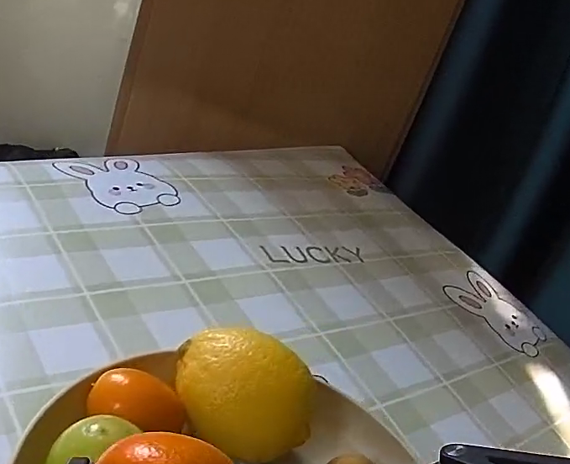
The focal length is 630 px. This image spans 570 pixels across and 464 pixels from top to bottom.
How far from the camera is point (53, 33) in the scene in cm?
119.0

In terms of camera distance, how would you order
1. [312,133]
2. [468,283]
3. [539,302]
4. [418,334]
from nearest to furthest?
[418,334] → [468,283] → [539,302] → [312,133]

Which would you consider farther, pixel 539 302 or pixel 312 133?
pixel 312 133

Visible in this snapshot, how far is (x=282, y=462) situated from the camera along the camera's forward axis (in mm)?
277

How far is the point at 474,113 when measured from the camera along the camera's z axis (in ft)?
2.110

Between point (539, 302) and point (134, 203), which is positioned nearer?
point (134, 203)

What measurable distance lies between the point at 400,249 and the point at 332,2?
0.262 metres

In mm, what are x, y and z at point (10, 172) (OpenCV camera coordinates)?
(-194, -47, 420)

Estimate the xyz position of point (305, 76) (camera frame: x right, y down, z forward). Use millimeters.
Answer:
(26, -163, 651)

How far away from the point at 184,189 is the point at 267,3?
0.240 meters

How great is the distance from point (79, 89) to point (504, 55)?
0.943 metres

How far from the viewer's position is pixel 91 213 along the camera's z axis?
0.408m

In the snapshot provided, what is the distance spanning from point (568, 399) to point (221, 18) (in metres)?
0.465

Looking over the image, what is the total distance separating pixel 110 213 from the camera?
41.5 cm

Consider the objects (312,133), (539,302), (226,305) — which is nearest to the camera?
(226,305)

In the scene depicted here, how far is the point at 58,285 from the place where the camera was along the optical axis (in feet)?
1.101

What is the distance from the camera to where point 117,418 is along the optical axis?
0.214 meters

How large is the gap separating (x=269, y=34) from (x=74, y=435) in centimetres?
50.3

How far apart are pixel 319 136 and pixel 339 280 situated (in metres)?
0.282

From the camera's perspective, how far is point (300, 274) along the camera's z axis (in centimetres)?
43.3

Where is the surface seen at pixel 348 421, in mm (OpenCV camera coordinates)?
(33, 91, 297)

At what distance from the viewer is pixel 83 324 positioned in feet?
1.037

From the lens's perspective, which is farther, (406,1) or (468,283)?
(406,1)
